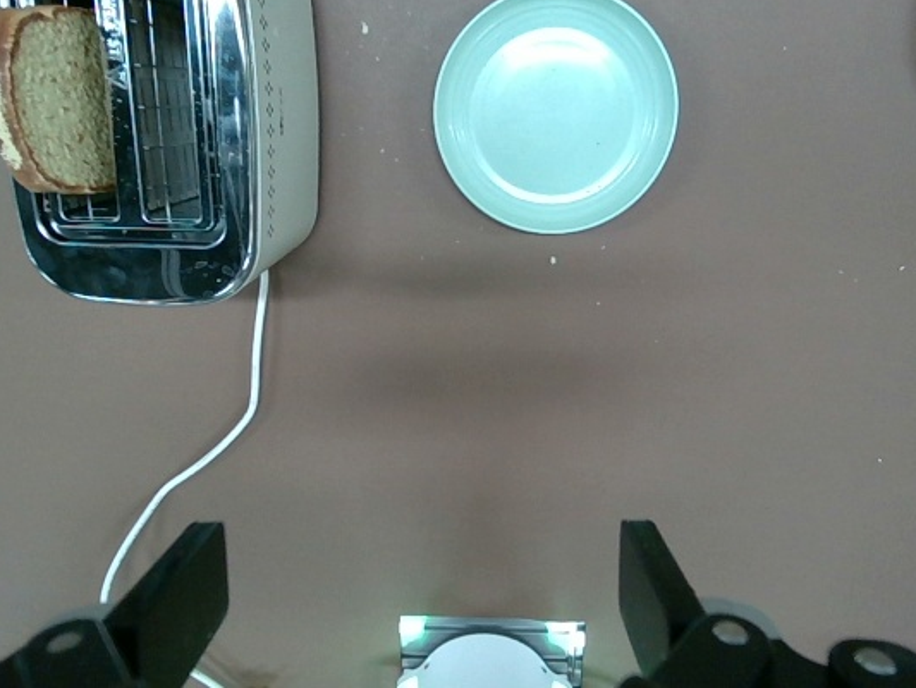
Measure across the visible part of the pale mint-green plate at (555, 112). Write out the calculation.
Actual span ≈ 20.0 cm
Opposite edges: (433, 109), (677, 109)
Span in the image = 677 - 433 = 244 px
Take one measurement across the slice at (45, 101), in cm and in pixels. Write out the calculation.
Actual span ≈ 10.0 cm
Opposite edges: (39, 8), (51, 191)
Span in the image = √((51 - 39)² + (191 - 8)²) = 183 px
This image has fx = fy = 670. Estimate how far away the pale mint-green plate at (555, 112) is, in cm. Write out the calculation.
Depth = focal length × actual span / span in the image = 670 × 20.0 / 244 = 54.9 cm
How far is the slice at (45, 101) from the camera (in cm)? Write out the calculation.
Depth = focal length × actual span / span in the image = 670 × 10.0 / 183 = 36.6 cm
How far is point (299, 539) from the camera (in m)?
0.681
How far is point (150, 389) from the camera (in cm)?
63.9
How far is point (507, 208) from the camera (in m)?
0.573
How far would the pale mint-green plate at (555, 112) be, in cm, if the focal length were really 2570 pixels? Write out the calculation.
Depth = focal length × actual span / span in the image = 2570 × 20.0 / 244 = 210.7 cm
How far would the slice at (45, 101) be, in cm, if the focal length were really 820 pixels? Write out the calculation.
Depth = focal length × actual span / span in the image = 820 × 10.0 / 183 = 44.8 cm
